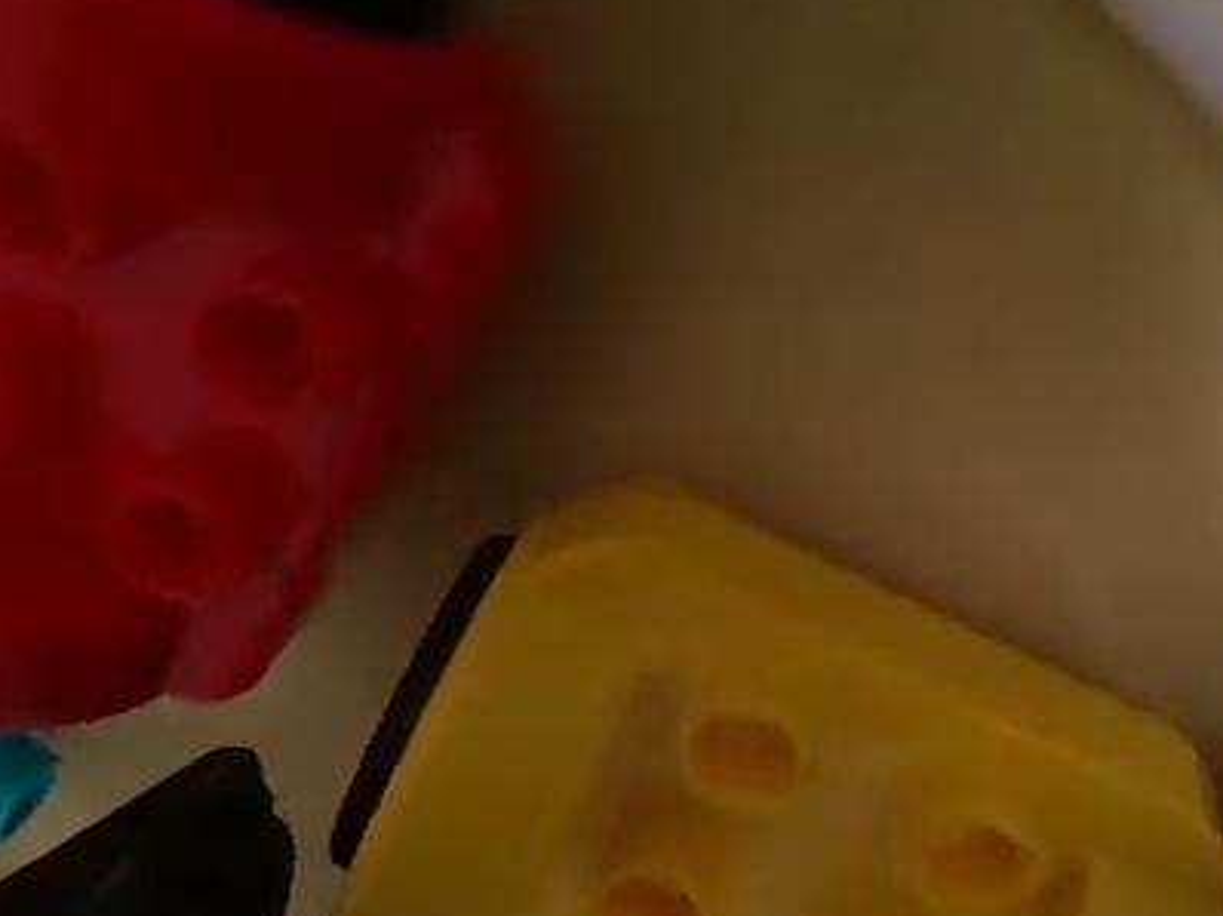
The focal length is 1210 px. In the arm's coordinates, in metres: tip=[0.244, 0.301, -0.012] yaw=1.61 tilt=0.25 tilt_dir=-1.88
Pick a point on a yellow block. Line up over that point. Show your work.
Yellow block: at (757, 757)
Going straight down, the gripper lands at: (757, 819)
Offset right in the image ≈ 0.003 m
Offset up in the image ≈ 0.013 m
Image right, in the arm's axes = (cos(yaw), sin(yaw)) = (cos(1.61), sin(1.61)) = (-0.039, 0.999)
Image up, in the arm's axes = (-sin(yaw), cos(yaw)) = (-0.999, -0.039)
Move = offset right × image right + offset up × image up = 0.003 × (-0.039, 0.999) + 0.013 × (-0.999, -0.039) = (-0.013, 0.002) m
Target = tip + move = (0.244, 0.301) + (-0.013, 0.002) = (0.231, 0.303) m
Distance to move = √((-0.013)² + 0.002²) = 0.013 m
Already lined up (within 0.02 m)? 0.013 < 0.02, so yes
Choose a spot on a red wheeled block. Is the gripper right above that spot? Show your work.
Red wheeled block: at (53, 315)
Going straight down, the gripper lands at: (757, 819)
Offset right in the image ≈ -0.045 m
Offset up in the image ≈ 0.042 m
Image right, in the arm's axes = (cos(yaw), sin(yaw)) = (cos(1.61), sin(1.61)) = (-0.039, 0.999)
Image up, in the arm's axes = (-sin(yaw), cos(yaw)) = (-0.999, -0.039)
Move = offset right × image right + offset up × image up = -0.045 × (-0.039, 0.999) + 0.042 × (-0.999, -0.039) = (-0.040, -0.047) m
Target = tip + move = (0.244, 0.301) + (-0.040, -0.047) = (0.204, 0.254) m
Distance to move = √((-0.040)² + (-0.047)²) = 0.062 m
Lined up (within 0.02 m)? 0.062 ≥ 0.02, so no
